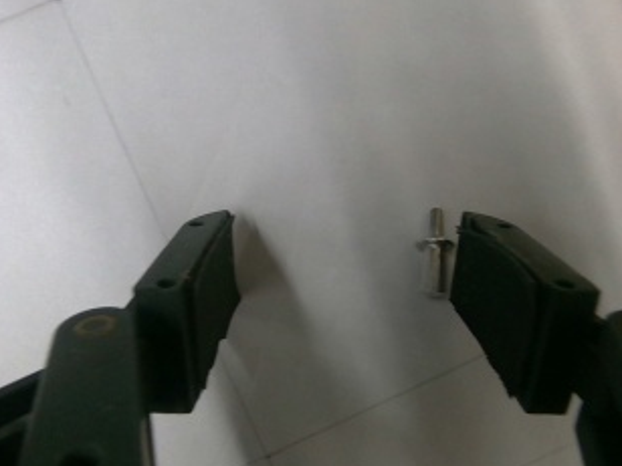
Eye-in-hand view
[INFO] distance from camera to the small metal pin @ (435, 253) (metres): 0.109
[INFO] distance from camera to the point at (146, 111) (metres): 0.106
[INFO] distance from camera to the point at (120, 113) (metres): 0.105
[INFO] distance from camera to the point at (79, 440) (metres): 0.046
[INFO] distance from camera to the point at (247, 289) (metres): 0.108
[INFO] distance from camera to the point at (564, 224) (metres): 0.110
